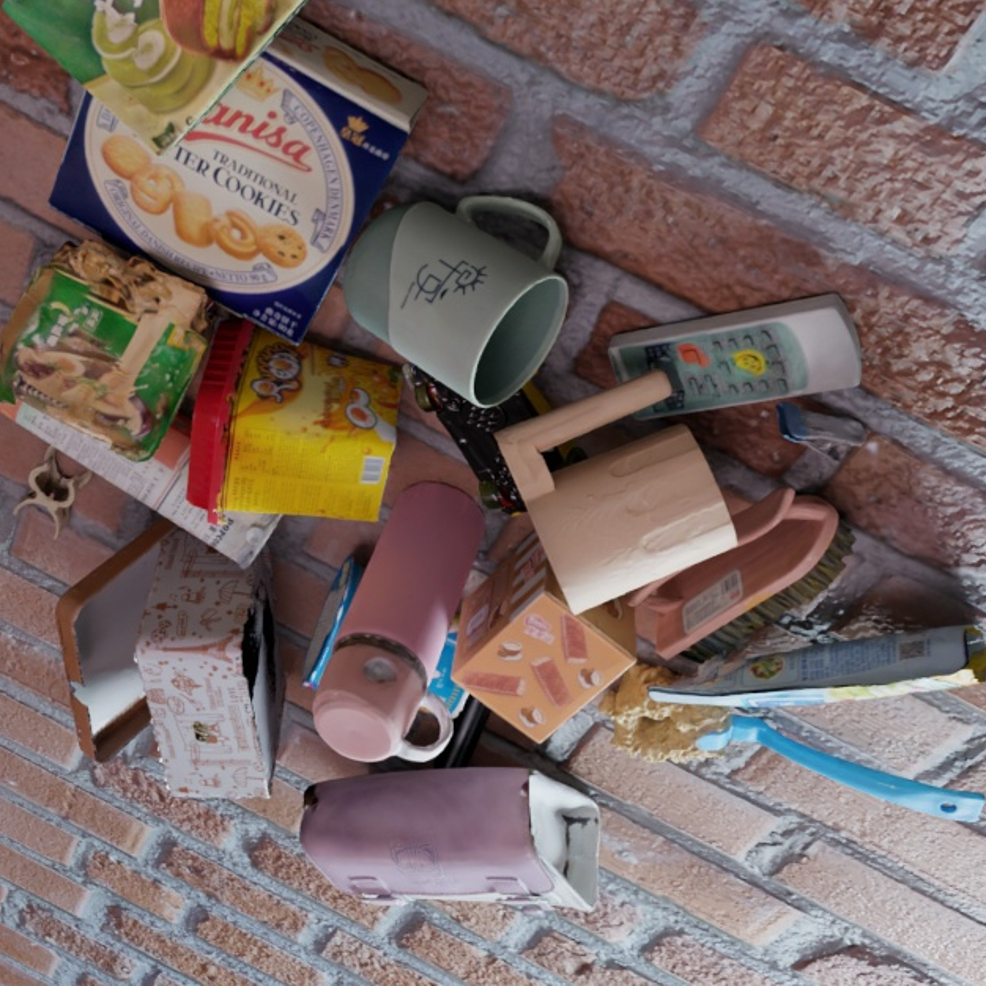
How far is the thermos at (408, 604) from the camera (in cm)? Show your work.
Opposite edges: (427, 481), (367, 762)
Physical size parallel to the image plane ≈ 18.4 cm
Apparent size = √((427 - 367)² + (762 - 481)²) = 287 px
Focal length ≈ 1450 px
Distance from the camera = focal length · physical size / apparent size = 1450 · 18.4 / 287 = 93.0 cm
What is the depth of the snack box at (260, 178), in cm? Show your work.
Opposite edges: (88, 94), (357, 236)
Physical size parallel to the image plane ≈ 17.8 cm
Apparent size = √((357 - 88)² + (236 - 94)²) = 304 px
Distance from the camera = focal length · physical size / apparent size = 1450 · 17.8 / 304 = 84.9 cm
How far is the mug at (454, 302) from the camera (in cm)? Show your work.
Opposite edges: (345, 301), (569, 301)
Physical size parallel to the image plane ≈ 12.6 cm
Apparent size = 569 - 345 = 224 px
Distance from the camera = focal length · physical size / apparent size = 1450 · 12.6 / 224 = 81.6 cm
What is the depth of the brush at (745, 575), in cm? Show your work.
Opposite edges: (635, 632), (836, 509)
Physical size parallel to the image plane ≈ 14.5 cm
Apparent size = √((836 - 635)² + (632 - 509)²) = 236 px
Distance from the camera = focal length · physical size / apparent size = 1450 · 14.5 / 236 = 89.1 cm
